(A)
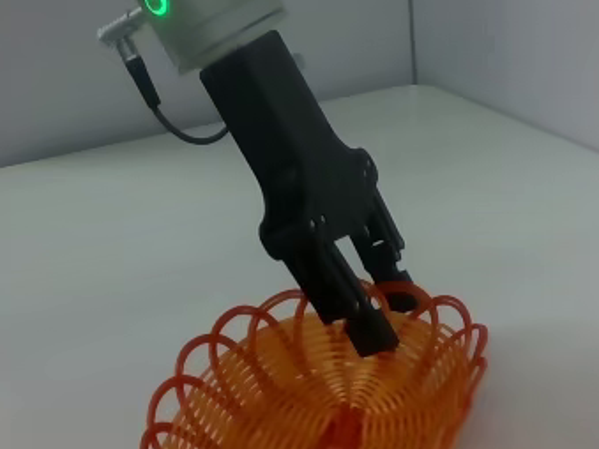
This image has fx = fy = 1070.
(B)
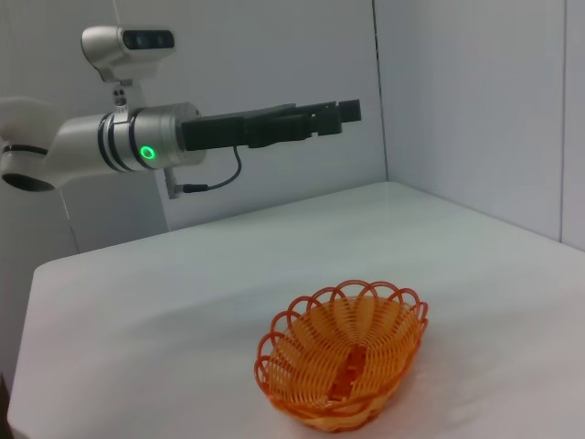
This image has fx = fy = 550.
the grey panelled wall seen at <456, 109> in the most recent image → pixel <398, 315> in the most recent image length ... 38.4 cm
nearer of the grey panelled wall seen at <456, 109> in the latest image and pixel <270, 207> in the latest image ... the grey panelled wall seen at <456, 109> in the latest image
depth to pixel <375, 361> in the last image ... 45.9 cm
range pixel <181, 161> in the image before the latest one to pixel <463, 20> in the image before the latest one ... 26.8 cm
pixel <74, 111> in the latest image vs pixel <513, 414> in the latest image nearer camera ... pixel <513, 414> in the latest image
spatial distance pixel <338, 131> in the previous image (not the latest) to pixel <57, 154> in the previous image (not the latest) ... 23.9 cm
